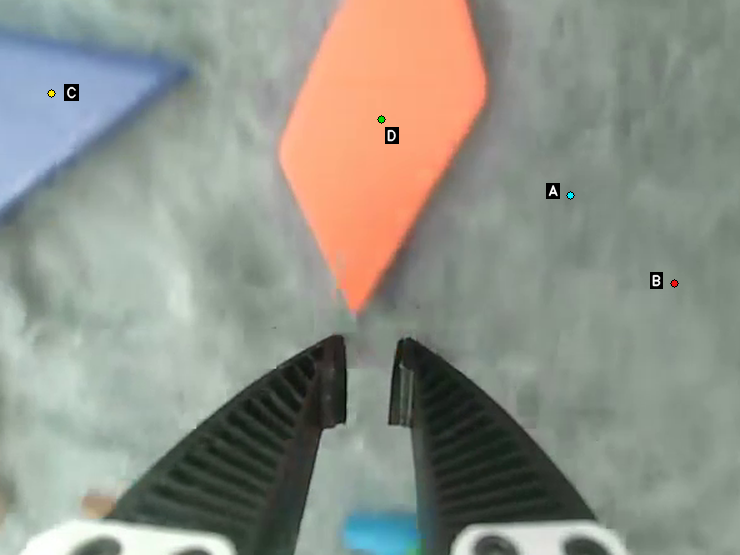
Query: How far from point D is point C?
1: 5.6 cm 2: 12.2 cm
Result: 1: 5.6 cm
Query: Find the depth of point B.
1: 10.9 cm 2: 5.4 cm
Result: 1: 10.9 cm
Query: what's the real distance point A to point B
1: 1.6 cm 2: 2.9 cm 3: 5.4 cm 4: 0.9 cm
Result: 2: 2.9 cm
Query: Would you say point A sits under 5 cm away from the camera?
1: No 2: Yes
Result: 1: No
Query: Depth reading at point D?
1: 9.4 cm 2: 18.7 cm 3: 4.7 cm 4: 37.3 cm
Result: 1: 9.4 cm
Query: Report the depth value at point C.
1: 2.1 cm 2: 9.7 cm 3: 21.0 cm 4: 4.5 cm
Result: 2: 9.7 cm
